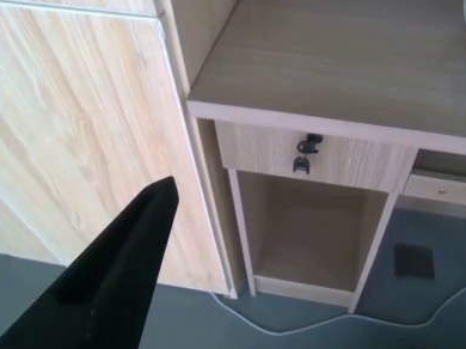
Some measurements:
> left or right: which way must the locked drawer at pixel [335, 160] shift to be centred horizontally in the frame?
Left
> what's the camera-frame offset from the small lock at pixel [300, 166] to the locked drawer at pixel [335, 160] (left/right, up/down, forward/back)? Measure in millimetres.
53 mm to the right, 10 mm up and 8 mm forward
